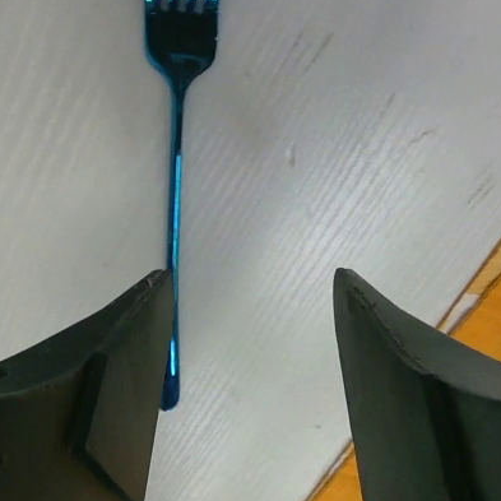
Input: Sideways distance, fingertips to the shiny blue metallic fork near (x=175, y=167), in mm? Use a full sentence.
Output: Measured sideways from the fingers, the position of the shiny blue metallic fork near (x=175, y=167) is 28 mm left.
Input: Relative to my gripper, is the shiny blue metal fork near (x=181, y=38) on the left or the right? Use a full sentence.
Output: To line up with the shiny blue metal fork near (x=181, y=38), the gripper must shift left.
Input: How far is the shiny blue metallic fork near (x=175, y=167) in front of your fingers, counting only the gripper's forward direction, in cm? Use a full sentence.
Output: To be level with the shiny blue metallic fork near (x=175, y=167), the gripper must still advance 4.9 cm.
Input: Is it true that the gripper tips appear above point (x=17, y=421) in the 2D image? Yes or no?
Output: Yes.
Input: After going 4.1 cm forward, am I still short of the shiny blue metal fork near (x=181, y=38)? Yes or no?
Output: yes
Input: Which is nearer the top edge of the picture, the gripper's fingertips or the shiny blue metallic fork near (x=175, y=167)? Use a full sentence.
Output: The shiny blue metallic fork near (x=175, y=167) is closer to the top edge than the gripper's fingertips.
